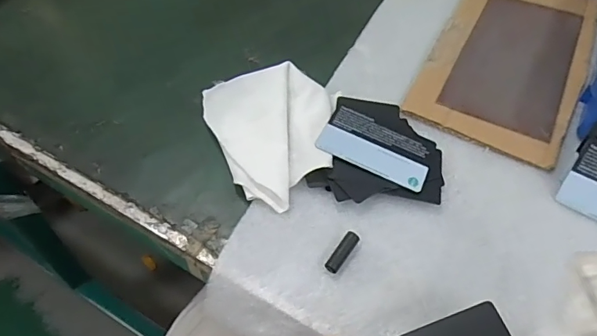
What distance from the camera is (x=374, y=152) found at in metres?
0.35

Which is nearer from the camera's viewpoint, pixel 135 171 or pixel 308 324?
pixel 308 324

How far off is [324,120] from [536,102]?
0.19 m

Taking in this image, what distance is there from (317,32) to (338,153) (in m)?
0.16

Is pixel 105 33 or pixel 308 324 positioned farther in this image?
pixel 105 33

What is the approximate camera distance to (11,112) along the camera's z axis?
37.2 cm

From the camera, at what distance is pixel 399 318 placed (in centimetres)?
29.5

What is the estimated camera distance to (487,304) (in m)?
0.23

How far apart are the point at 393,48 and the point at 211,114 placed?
0.626 feet

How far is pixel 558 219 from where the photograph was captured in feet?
1.13

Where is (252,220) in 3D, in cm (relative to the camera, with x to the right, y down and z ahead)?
(-3.3, 3.7, 32.8)

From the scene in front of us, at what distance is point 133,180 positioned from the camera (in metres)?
0.34

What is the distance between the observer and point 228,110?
368mm

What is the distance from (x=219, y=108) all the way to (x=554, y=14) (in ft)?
1.20

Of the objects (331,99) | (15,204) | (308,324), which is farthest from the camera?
(15,204)

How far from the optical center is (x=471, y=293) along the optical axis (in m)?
0.31

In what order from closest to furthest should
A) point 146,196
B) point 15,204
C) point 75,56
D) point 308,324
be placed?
point 308,324, point 146,196, point 75,56, point 15,204

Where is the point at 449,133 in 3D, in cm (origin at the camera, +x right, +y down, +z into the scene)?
(12.6, -2.9, 38.1)

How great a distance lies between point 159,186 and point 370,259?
6.46 inches

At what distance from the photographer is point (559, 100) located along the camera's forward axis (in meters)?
0.41

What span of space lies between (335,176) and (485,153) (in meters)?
0.13

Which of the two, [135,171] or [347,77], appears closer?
[135,171]

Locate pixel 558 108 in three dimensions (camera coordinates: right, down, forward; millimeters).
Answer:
(226, -51, 399)
